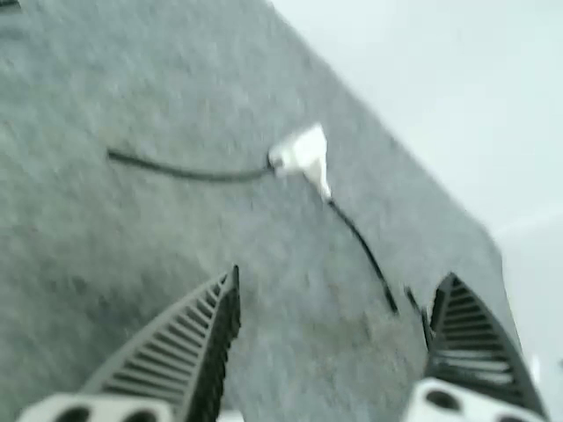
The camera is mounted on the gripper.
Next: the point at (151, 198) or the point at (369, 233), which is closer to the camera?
point at (151, 198)
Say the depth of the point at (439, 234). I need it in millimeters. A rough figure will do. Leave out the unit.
537
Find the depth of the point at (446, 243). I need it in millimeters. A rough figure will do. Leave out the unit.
542
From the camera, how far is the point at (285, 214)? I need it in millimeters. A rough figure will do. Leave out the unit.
299
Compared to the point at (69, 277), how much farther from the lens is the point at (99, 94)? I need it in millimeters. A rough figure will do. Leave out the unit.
48
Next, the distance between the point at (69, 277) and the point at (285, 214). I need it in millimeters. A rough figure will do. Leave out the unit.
162
